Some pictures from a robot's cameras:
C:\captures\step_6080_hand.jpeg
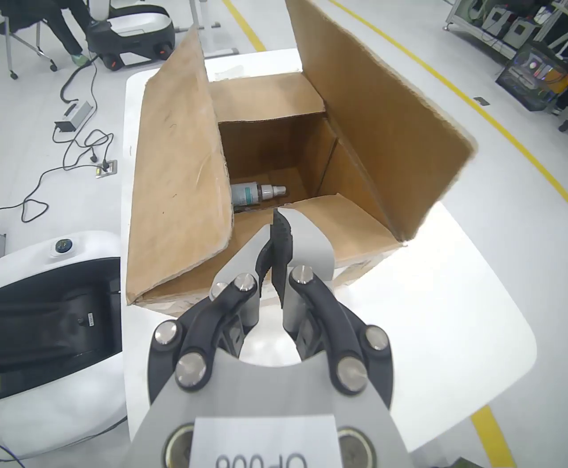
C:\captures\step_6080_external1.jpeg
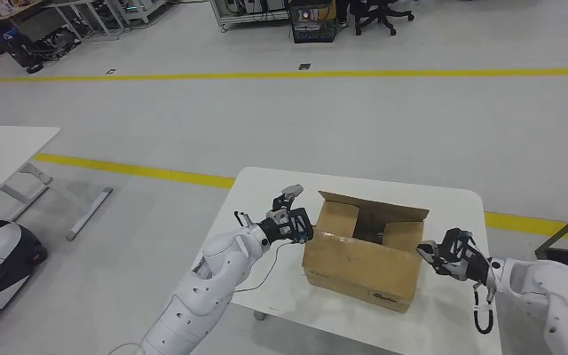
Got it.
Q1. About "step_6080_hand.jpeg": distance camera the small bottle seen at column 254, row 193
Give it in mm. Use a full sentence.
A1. The small bottle seen at column 254, row 193 has a depth from the camera of 365 millimetres.

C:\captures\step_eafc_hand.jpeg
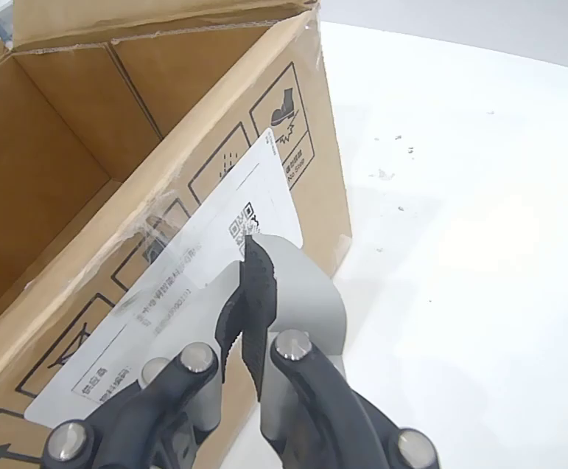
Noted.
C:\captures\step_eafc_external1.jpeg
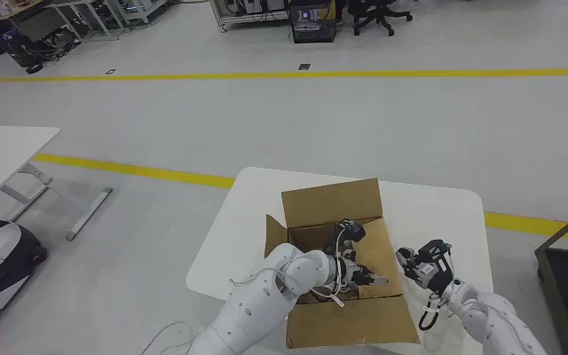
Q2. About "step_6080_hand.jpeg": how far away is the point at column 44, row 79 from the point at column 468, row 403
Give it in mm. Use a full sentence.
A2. The real-world distance between the point at column 468, row 403 and the point at column 44, row 79 is approximately 3245 millimetres.

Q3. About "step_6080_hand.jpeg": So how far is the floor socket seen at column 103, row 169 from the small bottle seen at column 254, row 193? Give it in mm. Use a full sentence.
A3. The actual distance between the floor socket seen at column 103, row 169 and the small bottle seen at column 254, row 193 is close to 1335 millimetres.

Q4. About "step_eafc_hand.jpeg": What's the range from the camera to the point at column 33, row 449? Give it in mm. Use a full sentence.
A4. From the lens, the point at column 33, row 449 is about 97 millimetres away.

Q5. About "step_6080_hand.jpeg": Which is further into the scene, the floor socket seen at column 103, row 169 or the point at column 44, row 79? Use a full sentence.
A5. Between the point at column 44, row 79 and the floor socket seen at column 103, row 169, the one that lies farther from the camera is the point at column 44, row 79.

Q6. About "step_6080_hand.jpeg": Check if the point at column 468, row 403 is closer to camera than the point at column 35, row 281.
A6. yes

